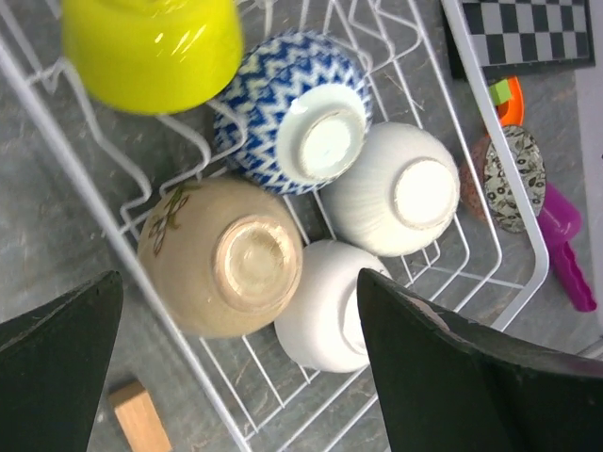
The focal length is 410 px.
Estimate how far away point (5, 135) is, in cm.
26.4
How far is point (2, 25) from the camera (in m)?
0.264
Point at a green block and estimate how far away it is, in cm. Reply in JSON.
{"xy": [504, 88], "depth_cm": 47.8}
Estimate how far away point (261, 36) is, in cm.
35.3
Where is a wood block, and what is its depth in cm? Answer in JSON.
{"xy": [129, 399], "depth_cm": 27.8}
